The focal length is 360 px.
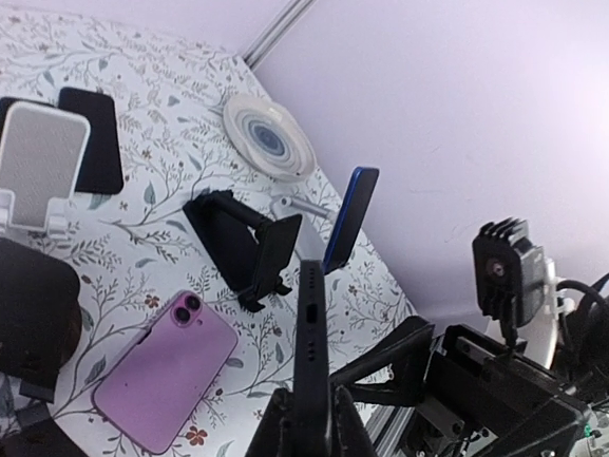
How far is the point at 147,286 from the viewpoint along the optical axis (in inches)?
11.88

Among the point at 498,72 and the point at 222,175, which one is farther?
the point at 498,72

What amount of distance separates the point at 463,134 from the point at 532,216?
18.9 cm

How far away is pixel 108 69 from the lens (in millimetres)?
410

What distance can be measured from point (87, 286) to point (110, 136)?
17.6 cm

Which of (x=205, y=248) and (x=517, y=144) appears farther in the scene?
(x=517, y=144)

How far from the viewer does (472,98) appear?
0.555 meters

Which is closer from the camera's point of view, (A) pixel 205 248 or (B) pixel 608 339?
(B) pixel 608 339

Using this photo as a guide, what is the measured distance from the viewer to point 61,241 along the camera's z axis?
260 millimetres

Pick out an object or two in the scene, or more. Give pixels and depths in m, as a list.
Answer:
- purple phone (165, 372): 0.261 m

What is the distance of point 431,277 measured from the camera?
0.651 metres

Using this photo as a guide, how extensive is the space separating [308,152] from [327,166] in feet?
0.324

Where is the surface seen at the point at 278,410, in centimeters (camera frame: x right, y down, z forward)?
(-0.6, 4.4, 7.9)

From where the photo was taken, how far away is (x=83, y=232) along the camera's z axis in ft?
0.922

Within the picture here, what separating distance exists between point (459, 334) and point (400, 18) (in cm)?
60.6

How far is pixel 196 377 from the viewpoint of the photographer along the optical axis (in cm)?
27.8

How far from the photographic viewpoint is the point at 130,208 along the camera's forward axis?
0.332m

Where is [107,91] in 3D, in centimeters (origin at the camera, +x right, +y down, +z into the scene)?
(-25.2, -17.3, 38.9)
